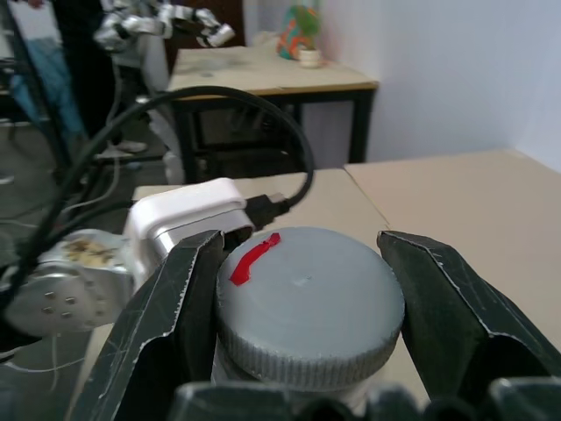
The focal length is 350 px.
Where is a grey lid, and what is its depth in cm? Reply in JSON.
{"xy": [312, 324], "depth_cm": 7.4}
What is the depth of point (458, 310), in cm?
6.3
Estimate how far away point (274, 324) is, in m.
0.074
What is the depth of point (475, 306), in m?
0.061
